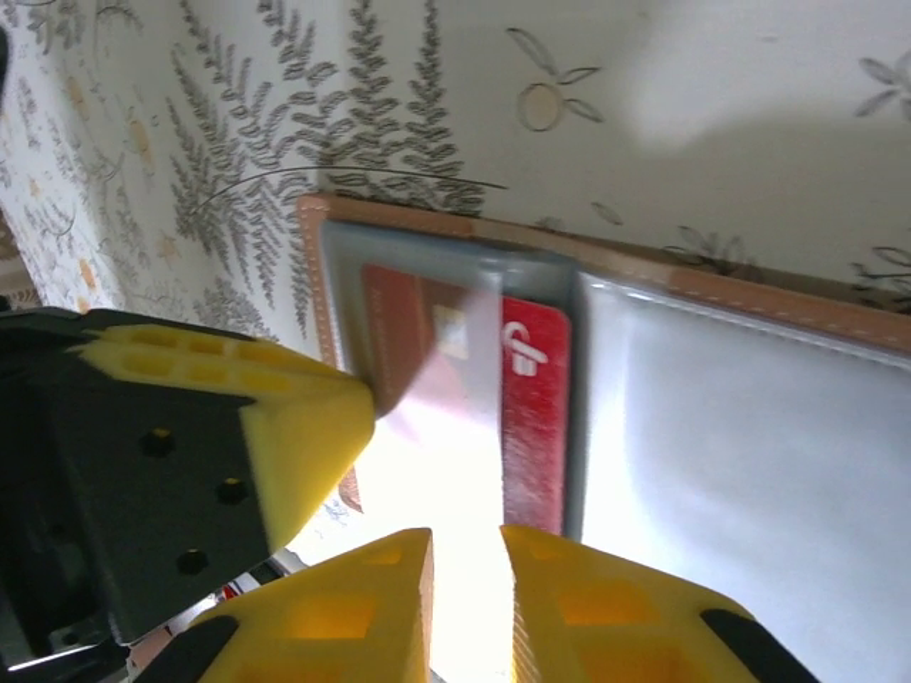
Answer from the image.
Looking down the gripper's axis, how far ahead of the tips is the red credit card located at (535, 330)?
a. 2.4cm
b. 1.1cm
a
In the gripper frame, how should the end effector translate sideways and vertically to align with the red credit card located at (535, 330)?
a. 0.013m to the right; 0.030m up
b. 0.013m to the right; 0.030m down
a
